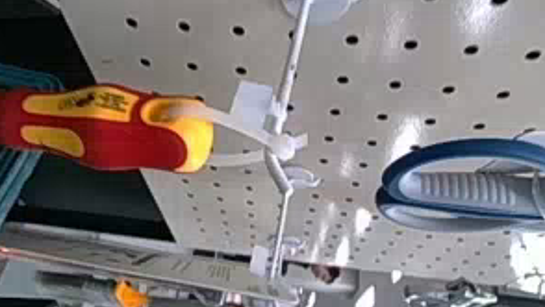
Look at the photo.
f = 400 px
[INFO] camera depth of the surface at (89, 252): 26 cm
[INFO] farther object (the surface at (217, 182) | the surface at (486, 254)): the surface at (486, 254)
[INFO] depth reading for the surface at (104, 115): 13 cm
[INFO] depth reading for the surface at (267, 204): 39 cm
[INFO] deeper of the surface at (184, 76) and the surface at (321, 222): the surface at (321, 222)
